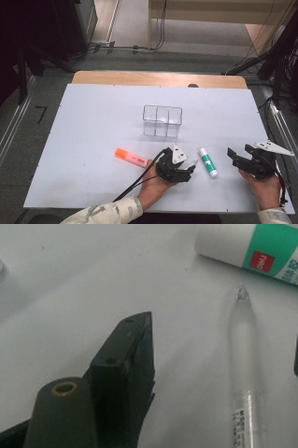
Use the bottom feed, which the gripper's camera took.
Q1. is the surface at (x=48, y=235) behind the surface at (x=59, y=372) depth-wise
A1. yes

Q2. Which sits in front relative to the camera, the surface at (x=257, y=272) or the surface at (x=154, y=384)?
A2. the surface at (x=154, y=384)

Q3. Can you tell how far the surface at (x=110, y=432) is from the camera?
A3. 0.073 metres

Q4. How far is the surface at (x=24, y=287) beyond the surface at (x=156, y=411) as seen from the camera?
A4. 0.034 metres

Q5. How far is it from the surface at (x=48, y=235) over to the surface at (x=154, y=384)?
A5. 0.103 metres

